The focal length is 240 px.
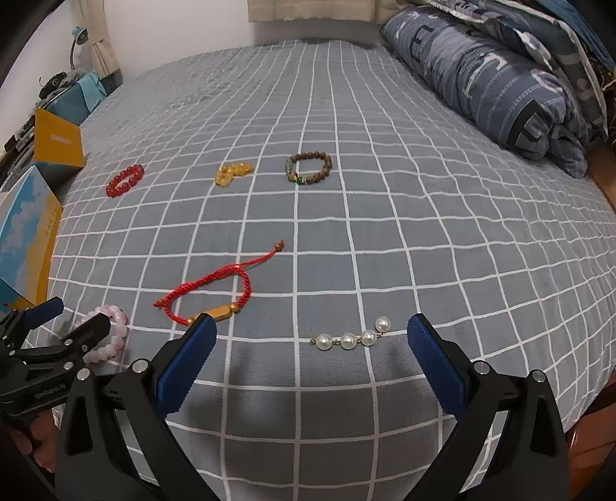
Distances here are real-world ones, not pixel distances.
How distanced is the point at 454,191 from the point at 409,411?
244mm

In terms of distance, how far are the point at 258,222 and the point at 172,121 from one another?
0.425 metres

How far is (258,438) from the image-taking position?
11.4 cm

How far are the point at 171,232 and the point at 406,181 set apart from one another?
26.7 centimetres

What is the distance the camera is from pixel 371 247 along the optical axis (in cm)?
20.7

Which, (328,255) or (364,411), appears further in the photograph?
(328,255)

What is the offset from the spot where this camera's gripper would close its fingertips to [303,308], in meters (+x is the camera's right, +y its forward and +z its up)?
(-0.010, 0.047, -0.007)

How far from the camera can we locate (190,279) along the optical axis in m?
0.184

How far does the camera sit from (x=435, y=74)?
468mm

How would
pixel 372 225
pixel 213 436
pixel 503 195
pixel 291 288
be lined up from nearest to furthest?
pixel 213 436 < pixel 291 288 < pixel 372 225 < pixel 503 195

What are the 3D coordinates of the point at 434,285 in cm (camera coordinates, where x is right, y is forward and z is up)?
(10.2, 18.4, -3.0)

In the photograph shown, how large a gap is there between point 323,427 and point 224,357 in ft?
0.275

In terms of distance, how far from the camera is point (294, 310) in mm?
175

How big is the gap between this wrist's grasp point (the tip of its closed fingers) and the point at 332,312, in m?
0.047

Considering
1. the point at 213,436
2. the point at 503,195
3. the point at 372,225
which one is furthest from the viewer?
the point at 503,195

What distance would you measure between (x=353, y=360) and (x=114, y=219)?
1.053 ft

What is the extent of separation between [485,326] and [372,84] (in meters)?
0.656

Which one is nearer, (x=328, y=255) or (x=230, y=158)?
(x=328, y=255)

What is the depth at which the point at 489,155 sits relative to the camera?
30.0 centimetres

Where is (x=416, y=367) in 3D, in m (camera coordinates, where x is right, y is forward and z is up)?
(0.072, 0.143, -0.083)

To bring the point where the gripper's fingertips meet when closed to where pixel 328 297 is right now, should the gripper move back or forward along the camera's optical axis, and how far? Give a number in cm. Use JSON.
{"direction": "forward", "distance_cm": 5.2}

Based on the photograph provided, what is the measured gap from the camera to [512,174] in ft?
0.897

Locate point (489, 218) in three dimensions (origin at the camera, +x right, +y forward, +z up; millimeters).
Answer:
(207, 223, 38)

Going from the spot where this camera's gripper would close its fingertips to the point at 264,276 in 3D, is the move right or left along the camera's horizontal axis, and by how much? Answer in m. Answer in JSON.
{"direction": "left", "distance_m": 0.042}

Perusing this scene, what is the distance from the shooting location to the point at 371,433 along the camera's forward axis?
0.377 feet

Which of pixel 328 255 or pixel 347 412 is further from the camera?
pixel 328 255

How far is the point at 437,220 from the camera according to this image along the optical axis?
22.3 centimetres
